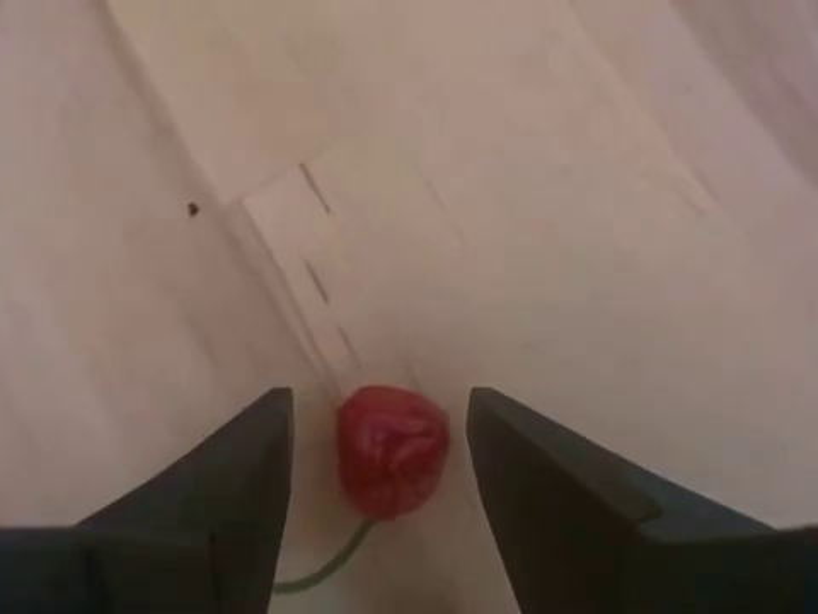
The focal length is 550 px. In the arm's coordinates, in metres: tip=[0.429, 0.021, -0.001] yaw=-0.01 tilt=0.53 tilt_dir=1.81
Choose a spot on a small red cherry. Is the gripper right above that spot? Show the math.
Small red cherry: at (392, 447)
Where the gripper would land: (388, 403)
Gap right in the image: about 0.001 m
Gap up in the image: about -0.008 m
Image right, in the arm's axes = (cos(yaw), sin(yaw)) = (cos(-0.01), sin(-0.01)) = (1.000, -0.010)
Image up, in the arm's axes = (-sin(yaw), cos(yaw)) = (0.010, 1.000)
Move = gap right * image right + gap up * image up = 0.001 * (1.000, -0.010) + (-0.008) * (0.010, 1.000) = (0.001, -0.008) m
Target = tip + move = (0.429, 0.021) + (0.001, -0.008) = (0.430, 0.013) m
Distance to move = sqrt(0.001^2 + (-0.008)^2) = 0.008 m
Lined up (within 0.02 m)? 0.008 < 0.02, so yes
